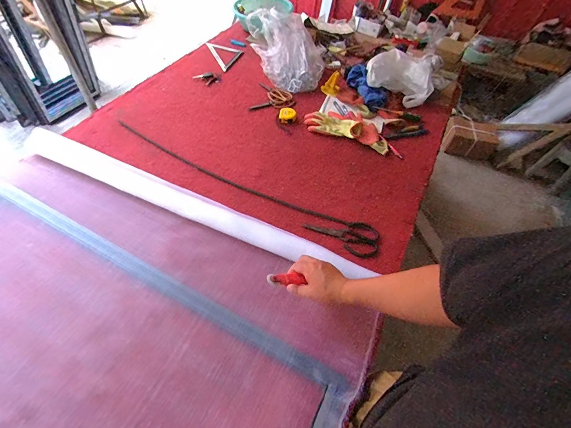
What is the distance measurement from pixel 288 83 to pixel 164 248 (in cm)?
92.6

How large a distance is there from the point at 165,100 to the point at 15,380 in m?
1.031

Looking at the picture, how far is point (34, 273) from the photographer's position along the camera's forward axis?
2.491ft

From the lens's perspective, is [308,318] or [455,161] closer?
[308,318]

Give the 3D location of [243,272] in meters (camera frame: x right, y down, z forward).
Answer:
(-0.111, 0.155, 0.807)

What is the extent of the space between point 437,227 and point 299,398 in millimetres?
1813

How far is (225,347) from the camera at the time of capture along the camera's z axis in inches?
26.89

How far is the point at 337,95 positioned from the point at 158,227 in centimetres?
99.1

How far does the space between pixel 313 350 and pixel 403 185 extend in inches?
25.51

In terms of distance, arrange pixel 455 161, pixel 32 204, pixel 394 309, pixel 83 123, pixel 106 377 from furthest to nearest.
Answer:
pixel 455 161, pixel 83 123, pixel 32 204, pixel 106 377, pixel 394 309

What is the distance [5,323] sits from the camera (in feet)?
2.240

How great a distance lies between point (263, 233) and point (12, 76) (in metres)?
2.421

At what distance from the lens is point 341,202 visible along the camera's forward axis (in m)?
0.977

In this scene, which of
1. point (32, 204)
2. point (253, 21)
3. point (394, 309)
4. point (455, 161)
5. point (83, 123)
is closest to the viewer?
point (394, 309)

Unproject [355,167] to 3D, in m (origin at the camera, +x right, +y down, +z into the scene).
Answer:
(0.257, -0.168, 1.098)

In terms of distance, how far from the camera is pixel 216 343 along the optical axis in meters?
0.686

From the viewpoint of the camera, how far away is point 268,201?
3.149 feet

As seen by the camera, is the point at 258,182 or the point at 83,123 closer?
the point at 258,182

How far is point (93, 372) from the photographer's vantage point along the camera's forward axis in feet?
2.146

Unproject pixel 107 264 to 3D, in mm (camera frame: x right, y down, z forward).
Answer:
(-458, 131, 778)

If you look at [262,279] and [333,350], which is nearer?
[333,350]

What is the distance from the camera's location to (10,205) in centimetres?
86.8

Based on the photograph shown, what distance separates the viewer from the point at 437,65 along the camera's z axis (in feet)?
4.397
